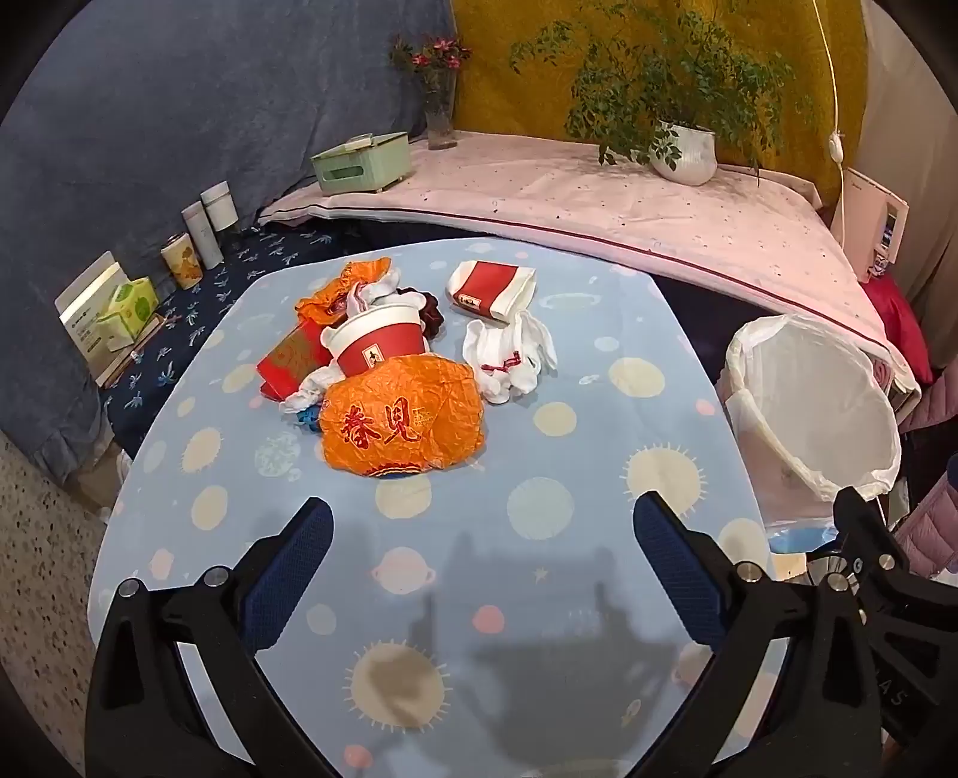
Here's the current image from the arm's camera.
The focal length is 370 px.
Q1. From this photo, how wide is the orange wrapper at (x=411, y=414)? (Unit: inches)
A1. Around 3.5 inches

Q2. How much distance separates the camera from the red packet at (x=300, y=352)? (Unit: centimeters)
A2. Around 35.0 centimeters

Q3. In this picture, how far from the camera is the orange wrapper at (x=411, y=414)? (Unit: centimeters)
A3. Around 28.3 centimeters

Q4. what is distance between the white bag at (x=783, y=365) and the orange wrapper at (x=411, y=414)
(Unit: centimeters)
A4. Around 47.3 centimeters

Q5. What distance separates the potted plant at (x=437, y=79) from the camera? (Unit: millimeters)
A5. Around 838 millimeters

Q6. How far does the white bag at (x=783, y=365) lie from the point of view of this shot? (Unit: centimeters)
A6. Around 37.1 centimeters

